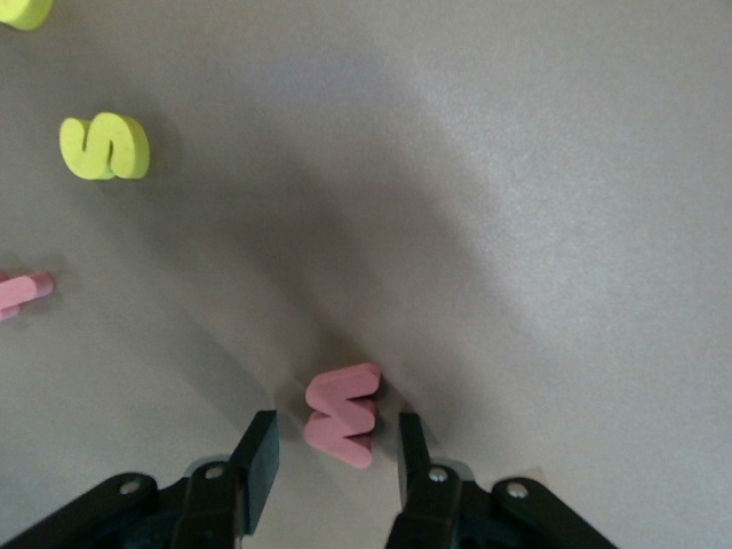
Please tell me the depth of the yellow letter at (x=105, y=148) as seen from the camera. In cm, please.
13.8 cm.

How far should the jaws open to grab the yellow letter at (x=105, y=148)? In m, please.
0.027 m.

